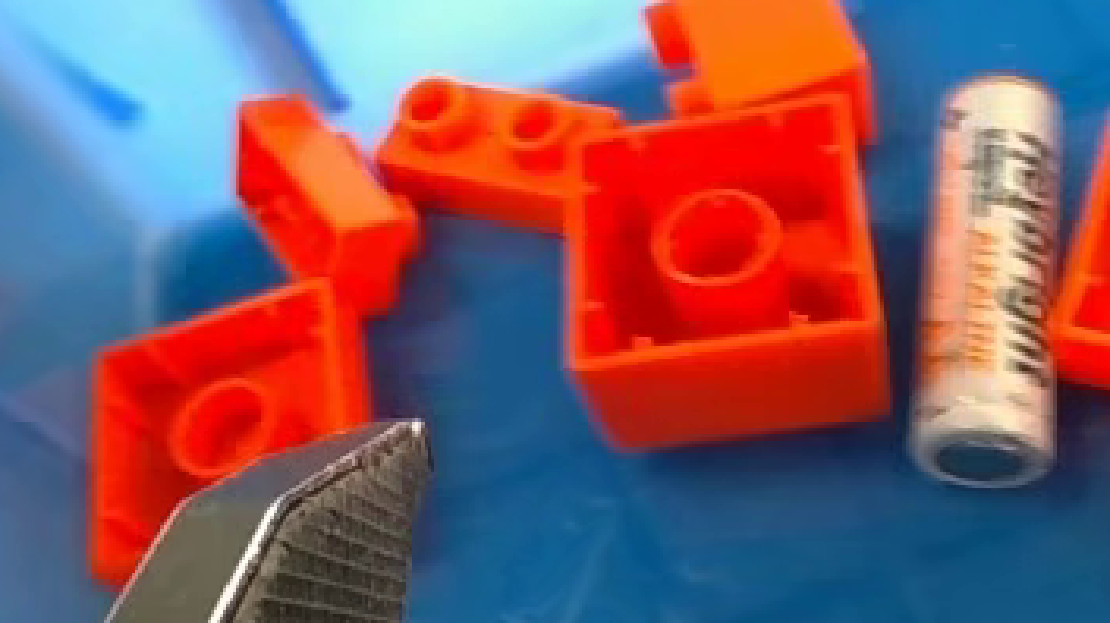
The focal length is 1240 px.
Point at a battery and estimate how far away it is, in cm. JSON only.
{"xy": [979, 432], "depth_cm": 13.5}
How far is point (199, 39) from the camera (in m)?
0.174
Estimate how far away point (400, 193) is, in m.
0.181
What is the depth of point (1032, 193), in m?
0.150
